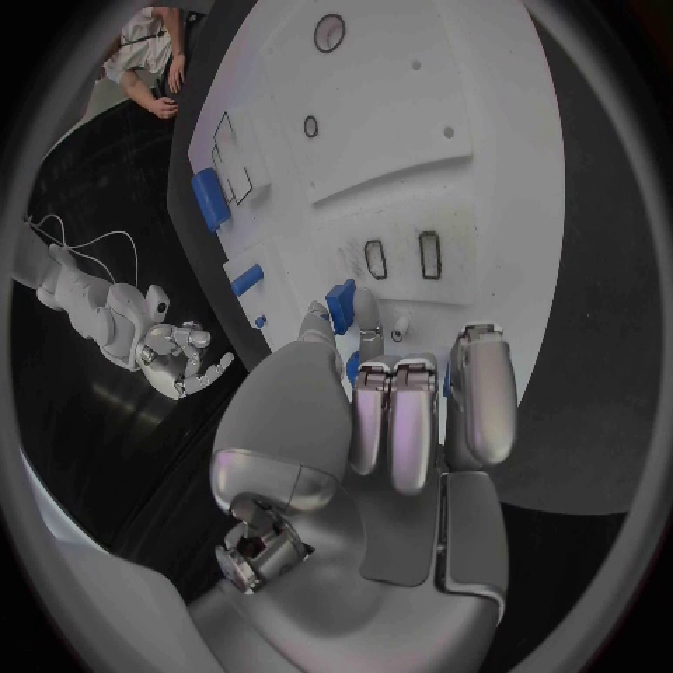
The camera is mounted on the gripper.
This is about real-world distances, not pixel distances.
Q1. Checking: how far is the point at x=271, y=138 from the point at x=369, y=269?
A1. 4.8 inches

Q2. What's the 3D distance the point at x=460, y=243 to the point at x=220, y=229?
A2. 11.9 inches

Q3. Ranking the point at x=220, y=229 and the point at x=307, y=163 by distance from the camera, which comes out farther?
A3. the point at x=220, y=229

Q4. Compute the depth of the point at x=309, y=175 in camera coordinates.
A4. 4.5 inches

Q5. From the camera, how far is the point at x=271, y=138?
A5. 4.7 inches

